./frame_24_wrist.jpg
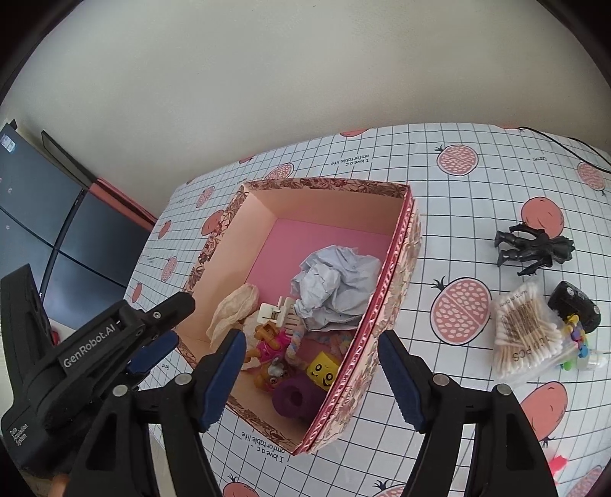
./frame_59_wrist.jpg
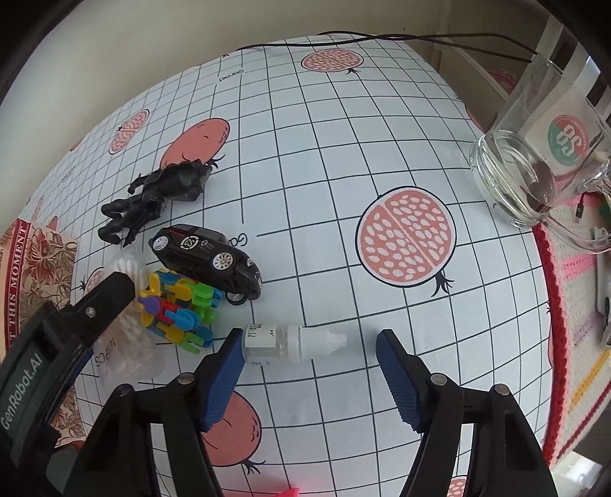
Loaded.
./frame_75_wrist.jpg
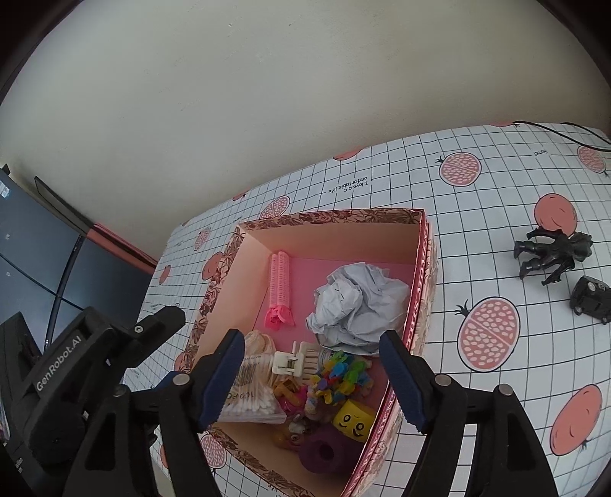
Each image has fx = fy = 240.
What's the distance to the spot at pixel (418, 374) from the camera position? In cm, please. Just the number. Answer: 6.8
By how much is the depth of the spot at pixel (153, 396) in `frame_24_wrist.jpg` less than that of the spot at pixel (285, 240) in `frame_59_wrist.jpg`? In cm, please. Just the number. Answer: 9.1
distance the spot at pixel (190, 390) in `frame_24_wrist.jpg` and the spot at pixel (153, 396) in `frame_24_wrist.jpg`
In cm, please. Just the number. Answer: 1.7
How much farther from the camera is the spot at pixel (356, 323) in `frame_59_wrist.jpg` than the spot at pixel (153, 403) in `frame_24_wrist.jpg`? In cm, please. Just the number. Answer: 7.5
